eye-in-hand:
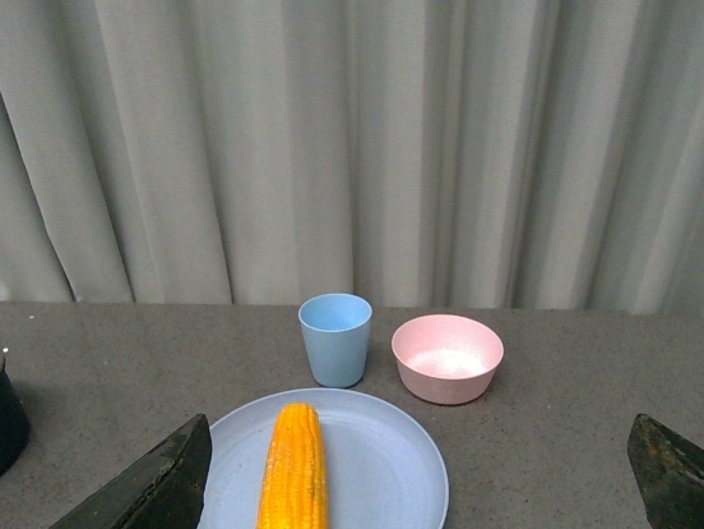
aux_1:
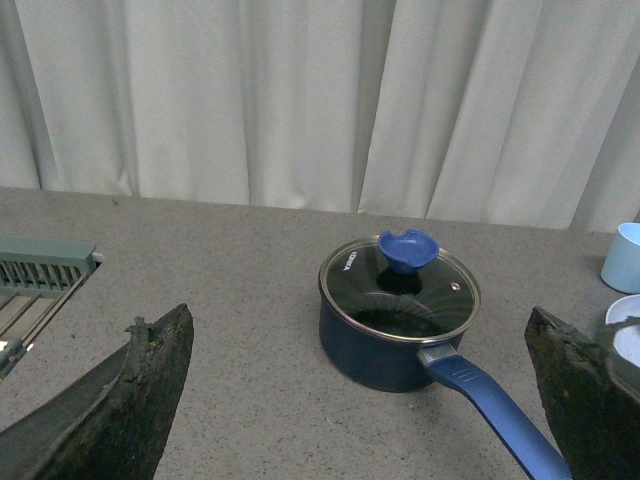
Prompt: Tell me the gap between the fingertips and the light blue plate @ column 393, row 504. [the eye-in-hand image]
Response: 34.2cm

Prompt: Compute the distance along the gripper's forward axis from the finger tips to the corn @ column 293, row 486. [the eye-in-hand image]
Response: 18.6cm

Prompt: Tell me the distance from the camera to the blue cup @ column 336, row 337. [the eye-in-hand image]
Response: 50.7cm

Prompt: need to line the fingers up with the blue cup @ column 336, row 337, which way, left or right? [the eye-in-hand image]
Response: left

